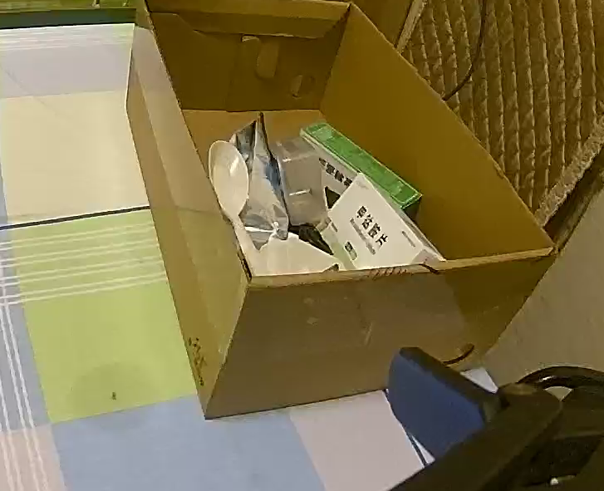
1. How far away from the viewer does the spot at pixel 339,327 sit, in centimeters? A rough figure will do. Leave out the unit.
34
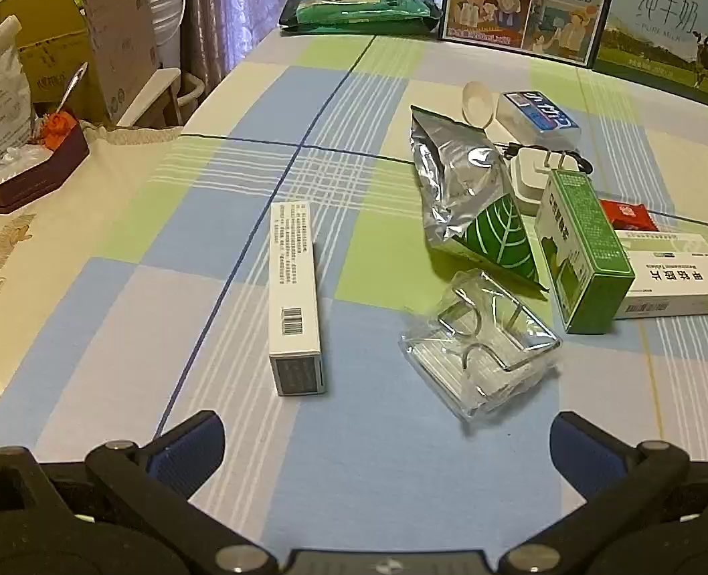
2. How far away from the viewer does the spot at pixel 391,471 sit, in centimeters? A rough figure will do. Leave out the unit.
25
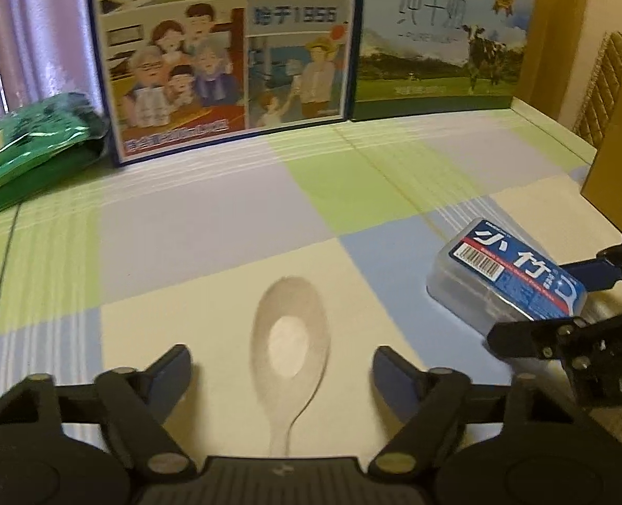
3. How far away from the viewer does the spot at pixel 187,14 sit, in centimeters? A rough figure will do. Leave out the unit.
24
